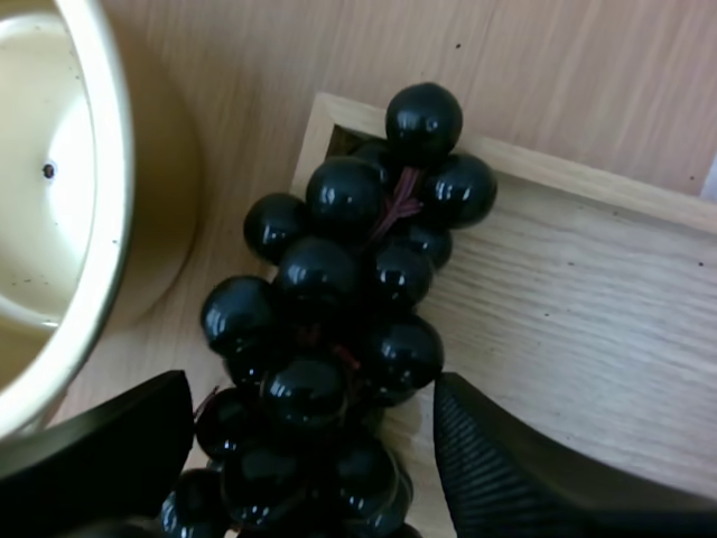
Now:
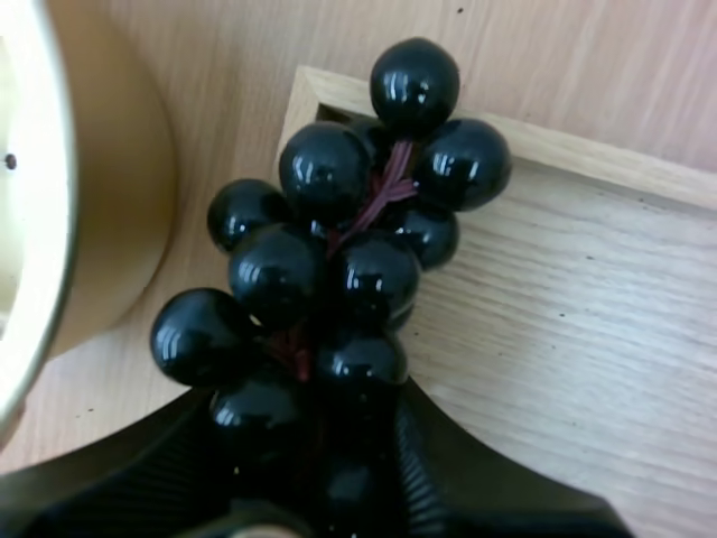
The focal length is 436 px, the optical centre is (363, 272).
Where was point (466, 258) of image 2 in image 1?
[462, 263]
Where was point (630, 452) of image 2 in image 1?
[608, 439]
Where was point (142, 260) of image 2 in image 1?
[170, 261]
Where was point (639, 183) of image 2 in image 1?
[611, 198]
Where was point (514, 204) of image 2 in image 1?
[505, 215]
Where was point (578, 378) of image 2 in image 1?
[561, 372]
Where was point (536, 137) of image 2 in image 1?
[522, 157]
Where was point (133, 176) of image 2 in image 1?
[169, 186]
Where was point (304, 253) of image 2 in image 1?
moved
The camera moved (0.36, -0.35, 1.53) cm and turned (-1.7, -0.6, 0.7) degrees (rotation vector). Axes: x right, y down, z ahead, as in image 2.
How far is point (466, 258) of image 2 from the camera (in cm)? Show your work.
Match in image 1: (462, 263)
Lens distortion: small
Without the rotation = (462, 263) rotated by (1.7, 0.6, -0.7) degrees = (467, 249)
Parallax in y = 249 - 258 = -9 px, too small to triangulate
Estimated depth ~ 12.9 cm
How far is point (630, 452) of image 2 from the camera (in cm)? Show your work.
Match in image 1: (608, 439)
Lens distortion: small
Without the rotation = (608, 439) rotated by (1.7, 0.6, -0.7) degrees = (613, 422)
Parallax in y = 422 - 452 = -30 px
Pixels from centre = 422 - 272 = 150 px
Depth = (focal length * move down - pixels from centre * move ahead) / parallax = (436 * (-0.35) - 150 * 1.53) / (-30) = (-152.6 - 229.5) / (-30) = -382.1 / (-30) = 12.7 cm
